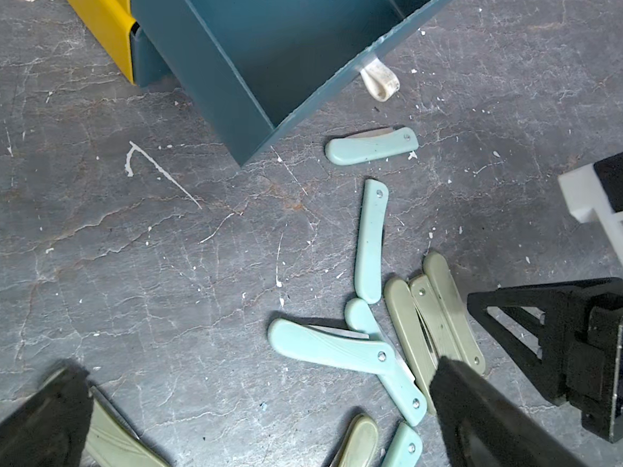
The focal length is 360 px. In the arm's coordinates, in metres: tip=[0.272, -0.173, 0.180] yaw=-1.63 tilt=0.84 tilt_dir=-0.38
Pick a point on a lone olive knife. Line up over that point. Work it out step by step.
Lone olive knife: at (130, 462)
Where the gripper would land: (185, 342)
Error right in the image ≈ -0.029 m
Error up in the image ≈ -0.060 m
Image right, in the arm's axes = (cos(yaw), sin(yaw)) = (cos(-1.63), sin(-1.63)) = (-0.059, -0.998)
Image up, in the arm's axes = (-sin(yaw), cos(yaw)) = (0.998, -0.059)
Move = error right · image right + error up · image up = -0.029 · (-0.059, -0.998) + (-0.060) · (0.998, -0.059) = (-0.058, 0.032) m
New position = tip + move = (0.272, -0.173) + (-0.058, 0.032) = (0.214, -0.141) m
Distance to move = √((-0.058)² + 0.032²) = 0.066 m
Lined up to begin with (within 0.02 m)? 0.066 ≥ 0.02, so no
